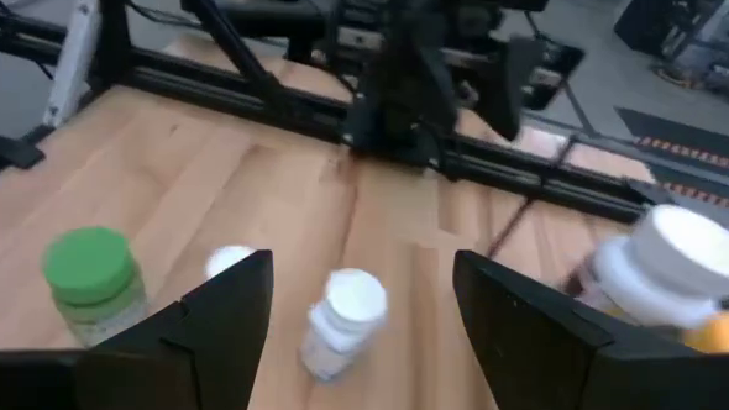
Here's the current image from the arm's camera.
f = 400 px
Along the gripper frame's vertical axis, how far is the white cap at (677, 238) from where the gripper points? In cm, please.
3.8 cm down
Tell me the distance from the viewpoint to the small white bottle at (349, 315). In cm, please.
24.4 cm
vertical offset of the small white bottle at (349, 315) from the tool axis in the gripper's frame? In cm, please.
9.8 cm down
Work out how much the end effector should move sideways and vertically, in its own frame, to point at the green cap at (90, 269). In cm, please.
14.4 cm left; 6.0 cm down
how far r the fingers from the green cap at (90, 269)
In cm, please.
18.4 cm
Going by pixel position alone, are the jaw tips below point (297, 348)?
no
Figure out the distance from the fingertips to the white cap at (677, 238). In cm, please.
19.7 cm
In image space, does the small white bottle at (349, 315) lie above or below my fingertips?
below
